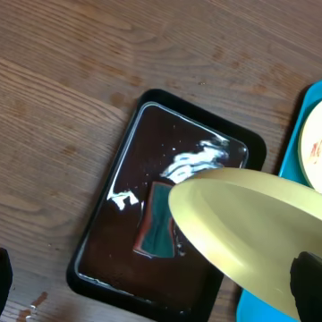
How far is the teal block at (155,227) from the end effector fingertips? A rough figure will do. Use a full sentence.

The distance separating the teal block at (155,227) from the fingertips is 0.31 m.

